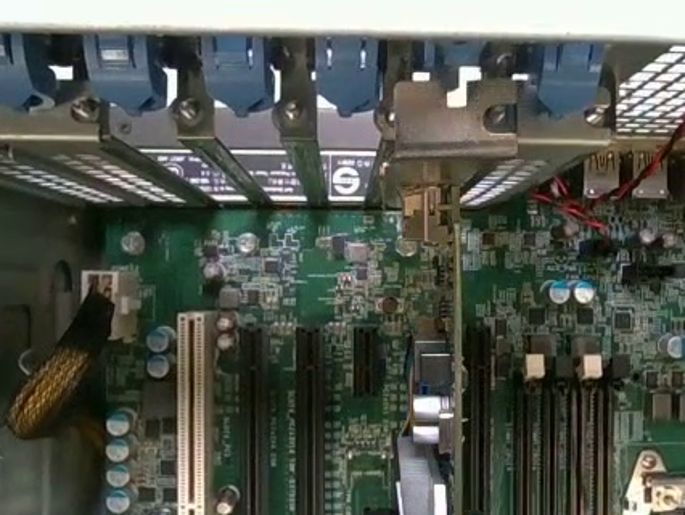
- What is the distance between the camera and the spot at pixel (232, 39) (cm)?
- Approximately 11.1cm.
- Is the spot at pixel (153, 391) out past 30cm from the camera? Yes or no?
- no
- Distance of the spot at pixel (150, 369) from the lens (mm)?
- 227mm from the camera.
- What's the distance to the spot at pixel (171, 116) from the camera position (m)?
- I'd estimate 0.130m.
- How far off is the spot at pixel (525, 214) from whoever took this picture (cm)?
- It's roughly 23.7cm from the lens.
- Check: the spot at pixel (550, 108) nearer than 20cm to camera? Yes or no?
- yes
